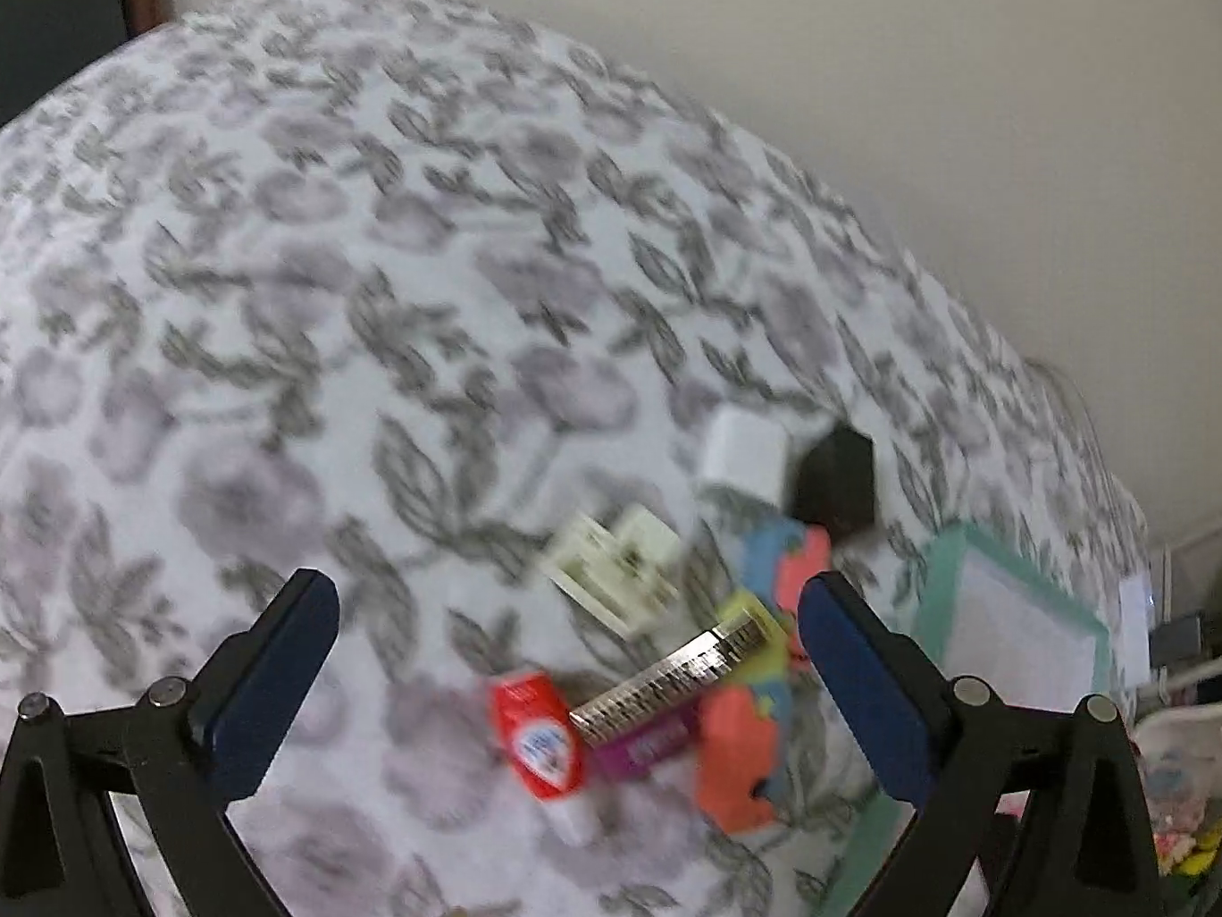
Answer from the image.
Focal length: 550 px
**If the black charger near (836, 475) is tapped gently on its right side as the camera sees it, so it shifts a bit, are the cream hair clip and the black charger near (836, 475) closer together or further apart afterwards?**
closer together

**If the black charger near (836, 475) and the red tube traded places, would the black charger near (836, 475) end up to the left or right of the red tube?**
left

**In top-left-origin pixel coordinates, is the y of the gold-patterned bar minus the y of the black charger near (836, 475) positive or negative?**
positive

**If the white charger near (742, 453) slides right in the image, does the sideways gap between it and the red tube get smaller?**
no

